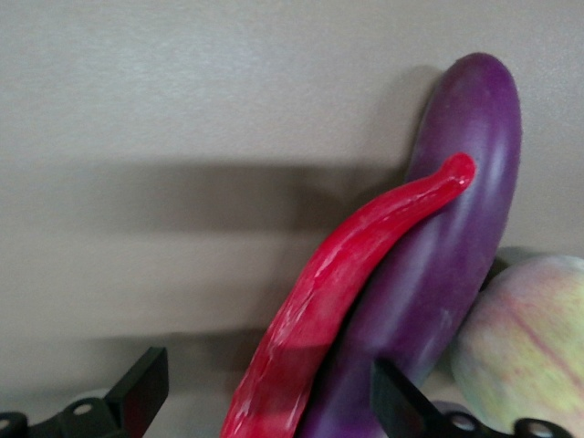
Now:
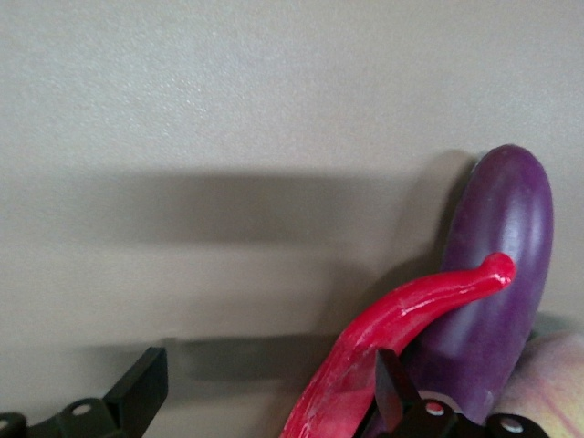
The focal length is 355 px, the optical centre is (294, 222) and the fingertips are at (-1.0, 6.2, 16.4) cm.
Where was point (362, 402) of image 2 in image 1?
[327, 331]
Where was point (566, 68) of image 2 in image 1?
out of view
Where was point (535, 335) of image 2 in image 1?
[510, 263]
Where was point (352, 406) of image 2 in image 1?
[316, 335]
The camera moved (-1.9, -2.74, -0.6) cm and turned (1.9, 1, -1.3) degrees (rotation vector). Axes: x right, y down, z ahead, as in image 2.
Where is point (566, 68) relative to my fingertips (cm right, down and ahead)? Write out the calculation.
Same point in image 1: out of view, so can't triangulate
Depth by eye: about 15.7 cm
Right of the camera = (x - centre x) * depth / focal length = (566 - 294) * 15.7 / 355 = 12.0 cm
Down from the camera = (y - centre y) * depth / focal length = (68 - 222) * 15.7 / 355 = -6.8 cm
Offset = (right, down, depth) - fingertips = (12.0, -6.8, 15.7) - (-1.0, 6.2, 16.4) = (13.0, -13.0, -0.7) cm
Between the fingers? no
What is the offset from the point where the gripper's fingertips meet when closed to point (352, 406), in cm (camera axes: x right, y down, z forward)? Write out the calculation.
Same point in image 1: (316, 335)
Lens distortion: small
With the camera's turn undone = (316, 335) rotated by (-1.9, -1, 1.3) degrees = (307, 348)
Parallax in y = 348 - 406 = -58 px
Pixels from centre = 348 - 222 = 126 px
Depth = (focal length * move down - pixels from centre * move ahead) / parallax = (355 * (-2.74) - 126 * (-0.6)) / (-58) = (-972.7 - (-75.6)) / (-58) = -897.1 / (-58) = 15.5 cm
Right of the camera = (x - centre x) * depth / focal length = (352 - 294) * 15.5 / 355 = 2.5 cm
Down from the camera = (y - centre y) * depth / focal length = (406 - 222) * 15.5 / 355 = 8.0 cm
Offset = (right, down, depth) - fingertips = (2.5, 8.0, 15.5) - (-1.0, 6.2, 16.4) = (3.5, 1.8, -0.9) cm
Between the fingers? no
